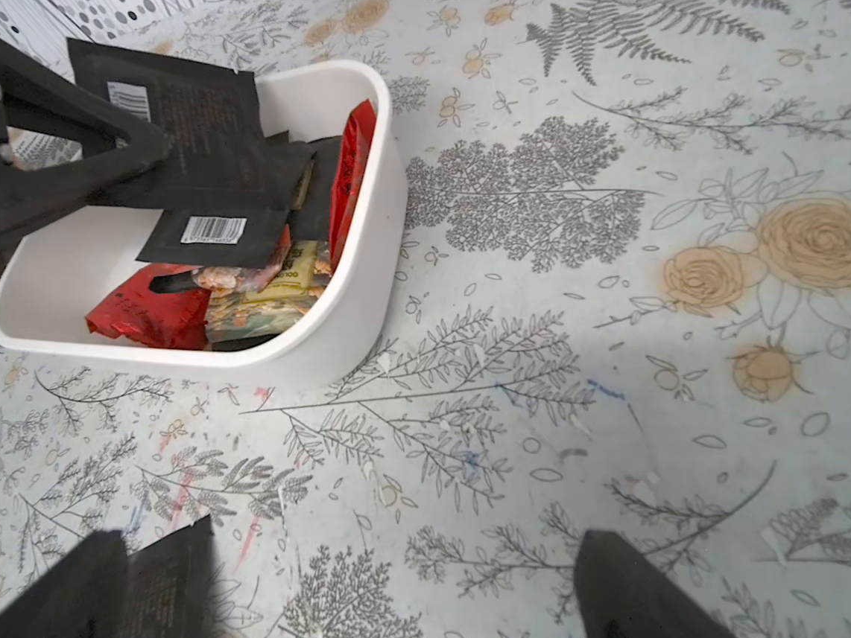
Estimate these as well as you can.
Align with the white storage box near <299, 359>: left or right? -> left
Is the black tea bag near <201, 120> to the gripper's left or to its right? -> left
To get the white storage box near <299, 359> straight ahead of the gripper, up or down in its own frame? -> down
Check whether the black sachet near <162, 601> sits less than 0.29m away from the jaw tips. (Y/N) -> Y
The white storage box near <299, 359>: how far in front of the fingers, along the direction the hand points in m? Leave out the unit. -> 0.106
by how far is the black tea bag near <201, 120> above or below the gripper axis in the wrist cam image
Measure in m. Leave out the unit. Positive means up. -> +0.040
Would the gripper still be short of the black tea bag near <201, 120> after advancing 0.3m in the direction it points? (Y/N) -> N
